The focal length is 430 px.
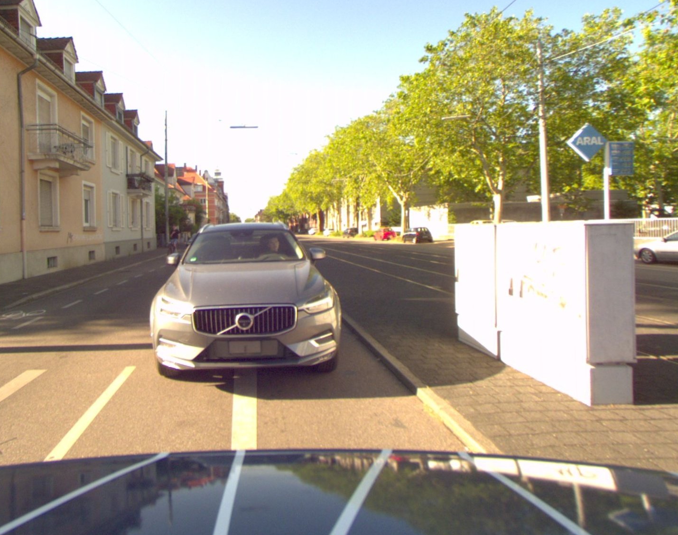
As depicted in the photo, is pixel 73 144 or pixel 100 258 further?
pixel 100 258

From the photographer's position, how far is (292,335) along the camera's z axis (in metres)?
3.80

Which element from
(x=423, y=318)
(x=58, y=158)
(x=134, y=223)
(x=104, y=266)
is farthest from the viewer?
(x=134, y=223)

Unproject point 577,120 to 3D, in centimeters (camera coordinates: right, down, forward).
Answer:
(1447, -950, 3105)

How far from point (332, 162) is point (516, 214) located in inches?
1035

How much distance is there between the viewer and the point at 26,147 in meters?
12.1

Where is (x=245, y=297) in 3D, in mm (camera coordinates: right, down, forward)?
(-946, 298, 4124)

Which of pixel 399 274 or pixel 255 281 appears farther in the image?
pixel 399 274

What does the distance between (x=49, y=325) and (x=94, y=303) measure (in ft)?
7.55

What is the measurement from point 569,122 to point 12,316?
98.2 feet

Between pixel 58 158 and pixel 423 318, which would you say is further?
pixel 58 158

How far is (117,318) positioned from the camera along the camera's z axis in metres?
7.96

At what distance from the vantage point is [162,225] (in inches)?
1408

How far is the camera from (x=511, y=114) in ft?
110

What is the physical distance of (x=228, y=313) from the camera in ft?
12.4

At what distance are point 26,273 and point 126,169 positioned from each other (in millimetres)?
13565

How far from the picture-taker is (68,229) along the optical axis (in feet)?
50.7

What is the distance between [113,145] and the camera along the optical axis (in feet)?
71.3

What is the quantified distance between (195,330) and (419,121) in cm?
2811

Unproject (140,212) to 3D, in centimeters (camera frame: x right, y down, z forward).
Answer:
(-1353, -367, 2688)

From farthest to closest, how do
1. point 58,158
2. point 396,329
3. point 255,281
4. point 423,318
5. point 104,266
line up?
point 104,266
point 58,158
point 423,318
point 396,329
point 255,281

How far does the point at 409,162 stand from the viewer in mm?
37609

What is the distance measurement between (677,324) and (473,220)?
135 feet
